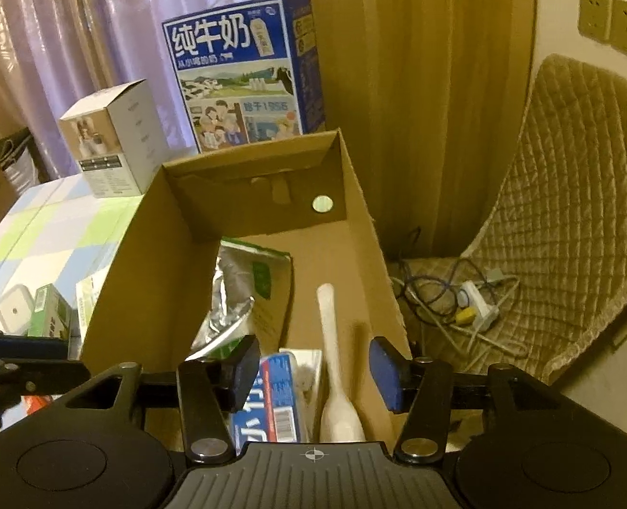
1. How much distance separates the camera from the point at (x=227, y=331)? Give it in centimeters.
The point at (x=227, y=331) appears at a camera distance of 31 cm.
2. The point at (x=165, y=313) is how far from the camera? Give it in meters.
The depth of the point at (x=165, y=313) is 0.35 m.
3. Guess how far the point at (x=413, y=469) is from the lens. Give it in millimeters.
The point at (x=413, y=469) lies at roughly 52 mm from the camera.
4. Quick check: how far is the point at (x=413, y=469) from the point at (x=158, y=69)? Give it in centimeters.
The estimated distance from the point at (x=158, y=69) to the point at (x=413, y=469) is 165 cm.
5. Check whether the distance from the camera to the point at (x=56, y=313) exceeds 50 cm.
no
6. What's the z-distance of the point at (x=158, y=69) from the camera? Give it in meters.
The point at (x=158, y=69) sits 1.30 m from the camera.
